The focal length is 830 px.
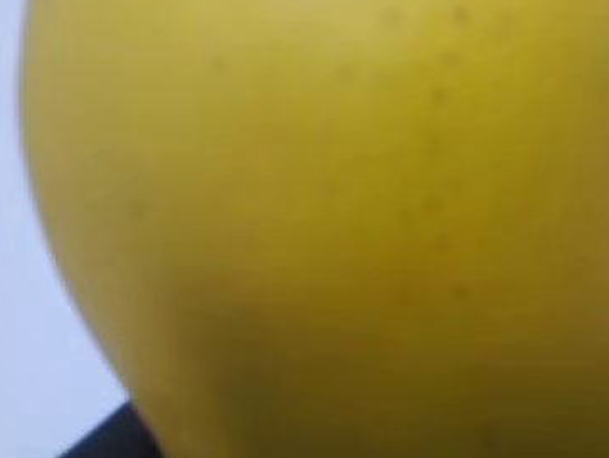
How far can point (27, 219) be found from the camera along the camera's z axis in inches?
15.96

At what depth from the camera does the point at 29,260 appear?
1.315ft

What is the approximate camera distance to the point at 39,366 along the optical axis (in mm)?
389

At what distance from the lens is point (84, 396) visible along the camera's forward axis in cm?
38.2

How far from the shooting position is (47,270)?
1.306ft

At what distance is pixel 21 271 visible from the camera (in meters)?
0.400

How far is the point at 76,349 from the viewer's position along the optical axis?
15.25 inches

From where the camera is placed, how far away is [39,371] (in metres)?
0.388
